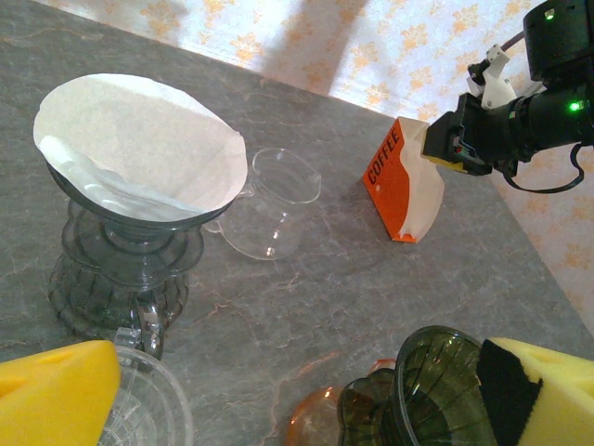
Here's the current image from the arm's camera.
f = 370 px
Q1. Guess how far pixel <45, 214> is from the lens.
A1. Around 341 mm

Q2. Compute the depth of pixel <109, 290> in camera coordinates.
A2. Around 256 mm

Q3. Which object, pixel <21, 310> or pixel <311, 358>, has more distance to the camera?
A3. Pixel <311, 358>

